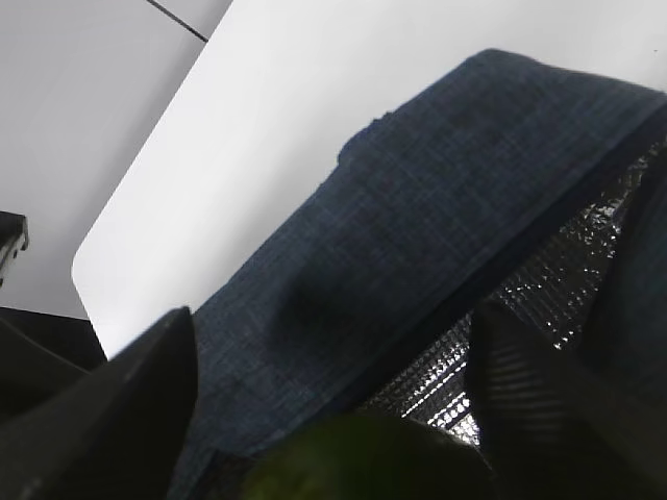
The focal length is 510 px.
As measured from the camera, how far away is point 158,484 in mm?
98

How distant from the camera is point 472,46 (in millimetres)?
381

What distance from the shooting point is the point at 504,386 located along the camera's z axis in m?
0.099

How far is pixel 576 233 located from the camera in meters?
0.293

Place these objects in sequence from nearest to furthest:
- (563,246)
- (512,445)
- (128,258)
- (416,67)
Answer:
(512,445)
(563,246)
(416,67)
(128,258)

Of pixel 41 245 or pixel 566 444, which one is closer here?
pixel 566 444

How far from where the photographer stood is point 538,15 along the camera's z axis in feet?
1.168

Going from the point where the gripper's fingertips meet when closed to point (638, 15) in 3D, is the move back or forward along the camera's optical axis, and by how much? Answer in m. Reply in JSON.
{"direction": "forward", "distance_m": 0.192}

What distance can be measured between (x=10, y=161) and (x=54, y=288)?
20.6 centimetres

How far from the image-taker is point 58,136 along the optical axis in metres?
0.610

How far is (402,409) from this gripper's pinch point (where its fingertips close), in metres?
0.226

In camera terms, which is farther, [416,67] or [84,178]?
[84,178]

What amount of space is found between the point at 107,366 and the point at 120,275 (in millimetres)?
538

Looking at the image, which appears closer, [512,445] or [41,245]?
[512,445]

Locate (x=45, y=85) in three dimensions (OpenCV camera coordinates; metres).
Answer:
(-0.319, -0.160, 0.566)

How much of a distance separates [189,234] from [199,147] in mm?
104

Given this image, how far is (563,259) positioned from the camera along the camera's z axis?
0.963 ft

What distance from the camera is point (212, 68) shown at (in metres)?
0.602

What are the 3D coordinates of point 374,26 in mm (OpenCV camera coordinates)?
(34, -181, 453)

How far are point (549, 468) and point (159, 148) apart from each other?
1.992ft

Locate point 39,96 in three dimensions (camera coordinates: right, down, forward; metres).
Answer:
(-0.328, -0.149, 0.570)

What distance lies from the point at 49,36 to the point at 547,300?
1.780 ft

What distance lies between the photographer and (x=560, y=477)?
0.257ft

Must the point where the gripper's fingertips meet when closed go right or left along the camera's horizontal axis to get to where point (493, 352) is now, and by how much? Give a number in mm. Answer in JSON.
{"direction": "right", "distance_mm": 33}

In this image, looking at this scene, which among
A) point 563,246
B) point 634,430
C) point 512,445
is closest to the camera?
point 634,430

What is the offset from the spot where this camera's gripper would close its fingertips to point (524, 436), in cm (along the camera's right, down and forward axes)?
(3.5, 1.1, -2.9)

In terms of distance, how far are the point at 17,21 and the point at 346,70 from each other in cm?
34.1
